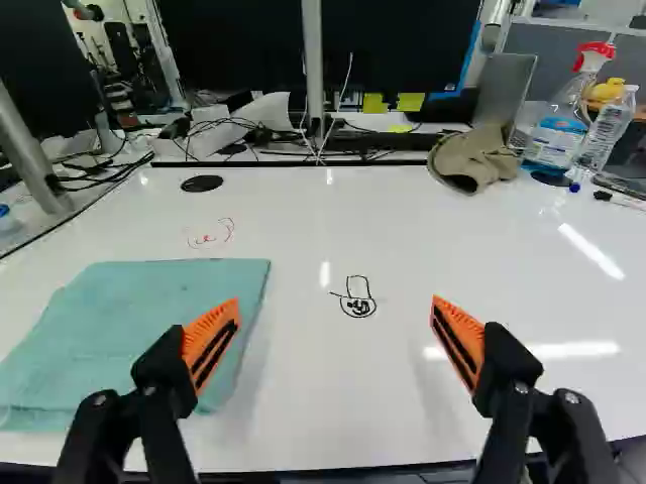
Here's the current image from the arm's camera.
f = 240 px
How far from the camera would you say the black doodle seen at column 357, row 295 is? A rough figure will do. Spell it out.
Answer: Three hundred millimetres
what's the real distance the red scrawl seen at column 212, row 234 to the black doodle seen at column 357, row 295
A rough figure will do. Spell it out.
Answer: Two hundred sixty millimetres
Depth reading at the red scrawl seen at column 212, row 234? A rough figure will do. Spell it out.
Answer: Three hundred ninety-two millimetres
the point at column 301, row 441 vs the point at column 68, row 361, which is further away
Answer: The point at column 68, row 361
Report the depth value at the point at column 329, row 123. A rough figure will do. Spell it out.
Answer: Seven hundred six millimetres
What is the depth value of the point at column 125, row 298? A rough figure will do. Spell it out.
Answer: Two hundred seventy-eight millimetres
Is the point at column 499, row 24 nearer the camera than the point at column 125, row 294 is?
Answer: Nope
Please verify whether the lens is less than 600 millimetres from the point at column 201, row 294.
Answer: Yep
